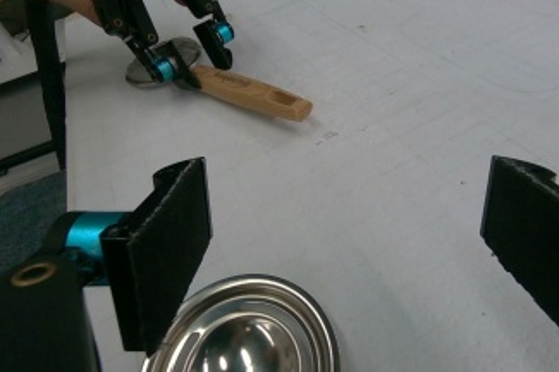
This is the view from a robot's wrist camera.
the strainer handle at 251,92, width

I'd estimate 2.2 cm.

Which sits further from the lens, the strainer handle at 251,92 or the bowl at 245,328?

The strainer handle, by depth.

